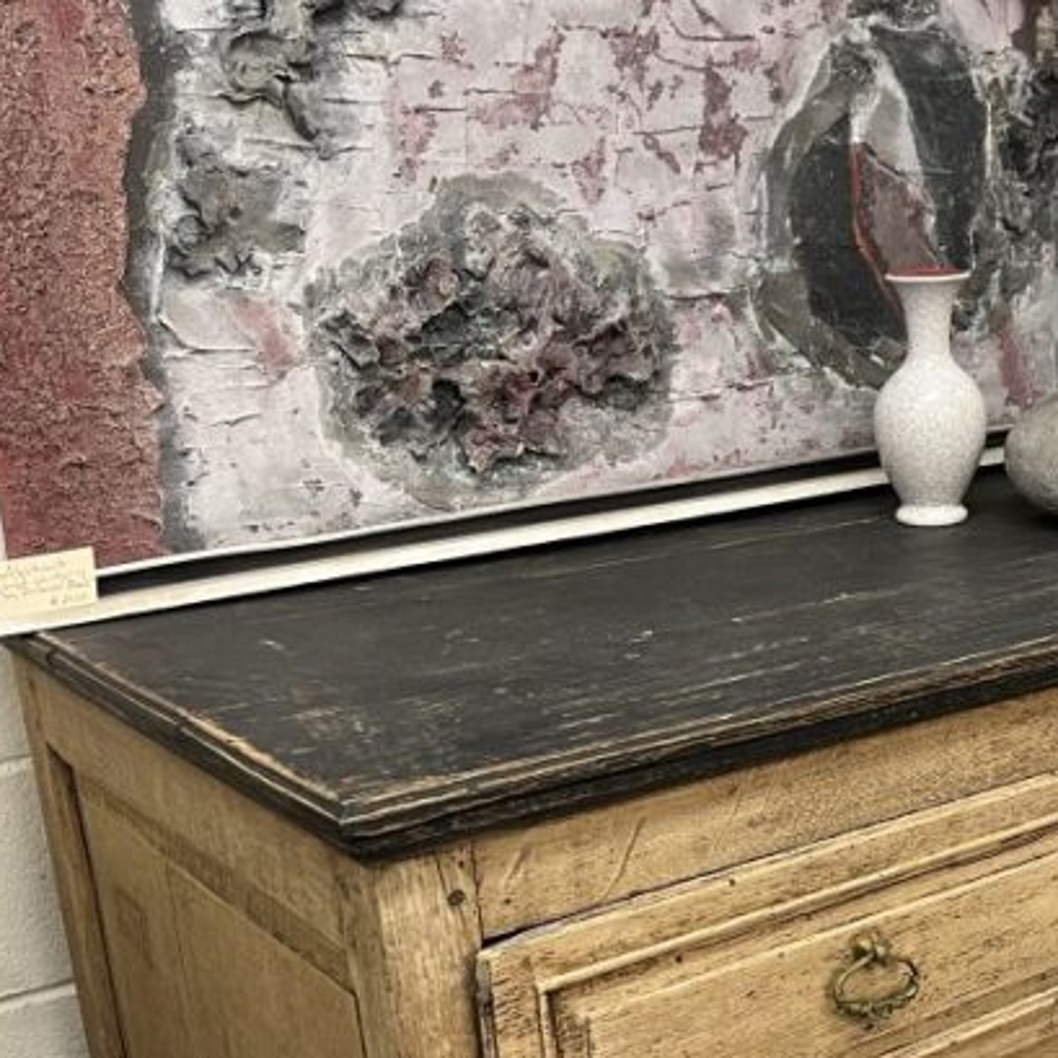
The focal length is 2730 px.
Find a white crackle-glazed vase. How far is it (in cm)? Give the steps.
Position in the image: (929, 407)
Endpoints: (927, 275), (932, 529)
Size in pixels = sqrt((932 - 927)**2 + (529 - 275)**2) = 254 px
Real size ~ 20.1 cm
Distance from the camera = focal length * real size / size in pixels = 2730 * 20.1 / 254 = 216.0 cm
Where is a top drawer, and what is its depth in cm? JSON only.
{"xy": [979, 940], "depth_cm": 185.3}
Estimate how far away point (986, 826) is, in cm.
183.5
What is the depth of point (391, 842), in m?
1.582
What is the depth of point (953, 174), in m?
2.357
